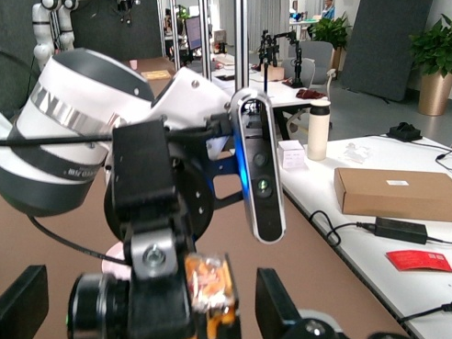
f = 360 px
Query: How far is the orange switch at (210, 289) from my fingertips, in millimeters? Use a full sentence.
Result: The orange switch at (210, 289) is located 47 millimeters from the end effector's fingertips.
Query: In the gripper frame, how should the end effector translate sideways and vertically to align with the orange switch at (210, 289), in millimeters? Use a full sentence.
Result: It's 29 millimeters right and 23 millimeters down in the gripper's frame.
